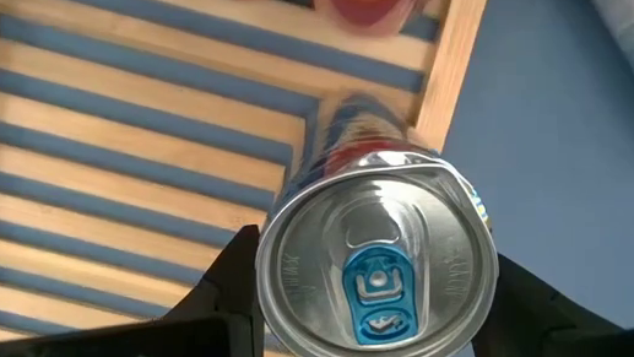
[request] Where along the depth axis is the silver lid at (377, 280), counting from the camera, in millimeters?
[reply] 76 millimeters.
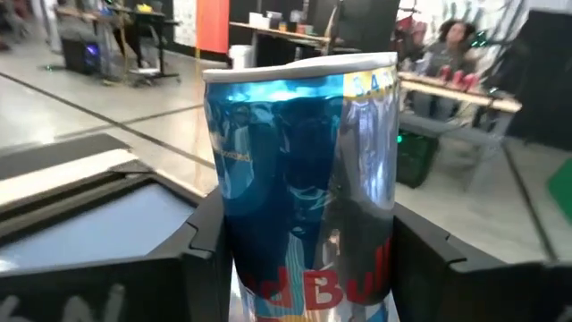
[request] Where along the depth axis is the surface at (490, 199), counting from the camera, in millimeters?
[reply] 2217 millimeters.
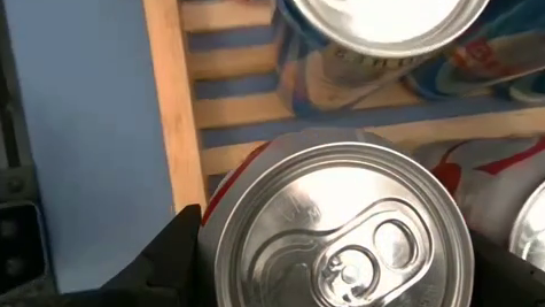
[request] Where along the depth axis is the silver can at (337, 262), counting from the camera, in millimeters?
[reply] 75 millimeters.
